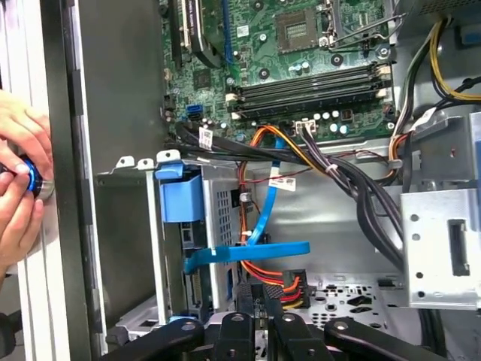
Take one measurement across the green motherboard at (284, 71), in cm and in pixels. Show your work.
Real span ≈ 24.0 cm
Endpoints: (164, 71), (390, 71)
Span in the image = 390 − 164 = 226 px
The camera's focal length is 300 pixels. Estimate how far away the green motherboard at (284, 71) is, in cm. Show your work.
Depth = focal length × real span / span in the image = 300 × 24.0 / 226 = 31.9 cm
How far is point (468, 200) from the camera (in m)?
0.146
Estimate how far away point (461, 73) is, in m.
0.275
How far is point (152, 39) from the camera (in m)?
0.335
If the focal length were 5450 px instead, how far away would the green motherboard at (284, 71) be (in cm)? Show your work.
Depth = focal length × real span / span in the image = 5450 × 24.0 / 226 = 578.8 cm
